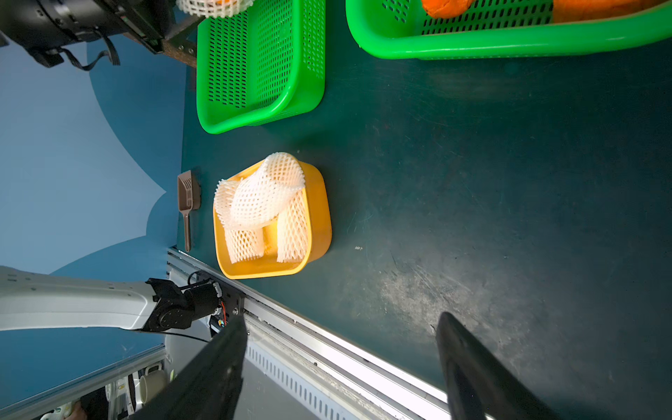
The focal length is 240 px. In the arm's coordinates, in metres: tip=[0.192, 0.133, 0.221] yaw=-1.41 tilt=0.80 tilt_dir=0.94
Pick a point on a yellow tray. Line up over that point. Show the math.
Yellow tray: pixel (313, 196)
Spot straight below the gripper: (449, 256)
Offset right in the image ≈ -0.168 m
Offset up in the image ≈ 0.069 m
Image right, in the arm's axes = (cos(yaw), sin(yaw)) = (cos(-1.41), sin(-1.41)) = (0.160, -0.987)
Image up, in the arm's axes = (-sin(yaw), cos(yaw)) = (0.987, 0.160)
Move = offset right × image right + offset up × image up = -0.168 × (0.160, -0.987) + 0.069 × (0.987, 0.160) = (0.041, 0.177) m
New position = tip + move = (0.192, 0.133) + (0.041, 0.177) = (0.233, 0.310) m
Length of the move = √(0.041² + 0.177²) = 0.182 m
Lined up before the move (within 0.02 m)? 0.182 ≥ 0.02, so no
